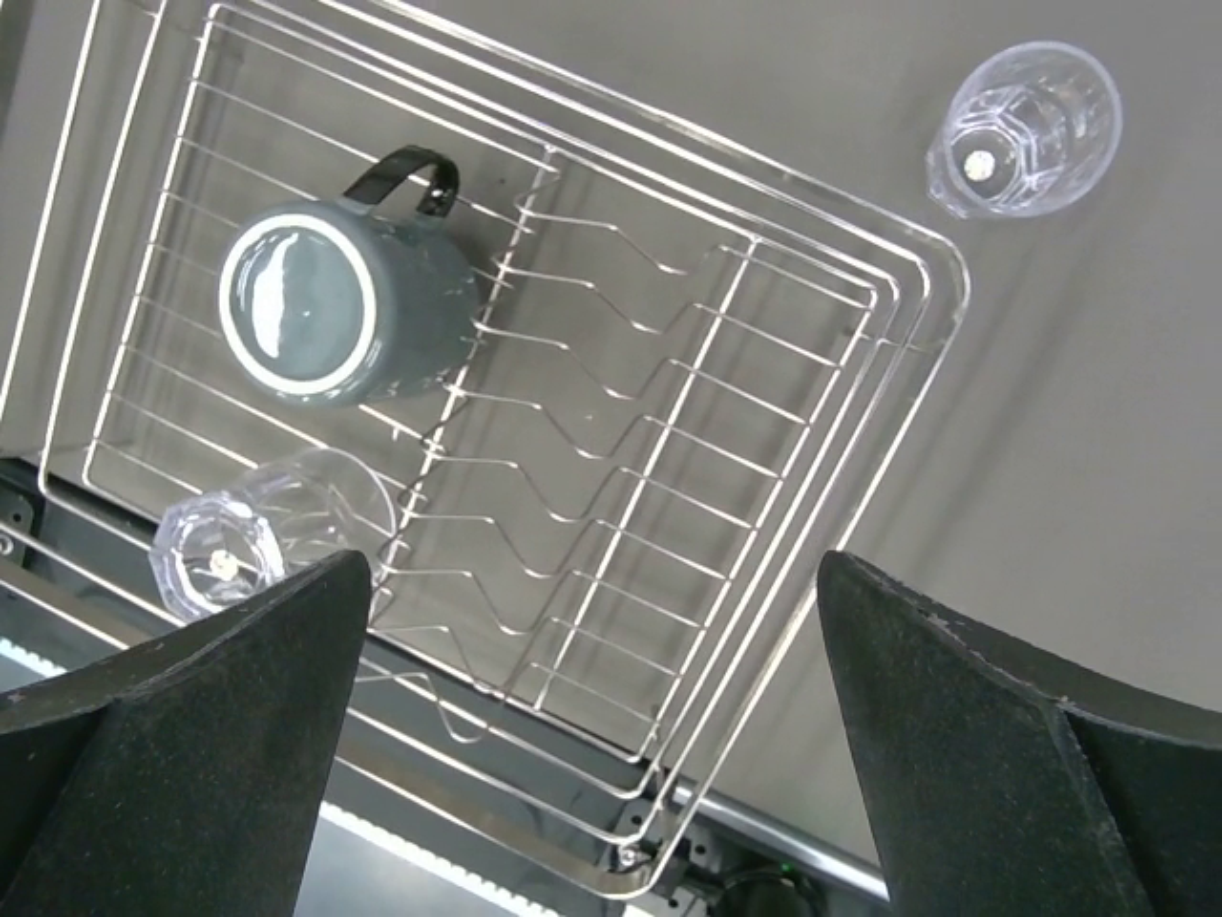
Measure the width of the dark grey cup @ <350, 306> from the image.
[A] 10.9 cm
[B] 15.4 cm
A
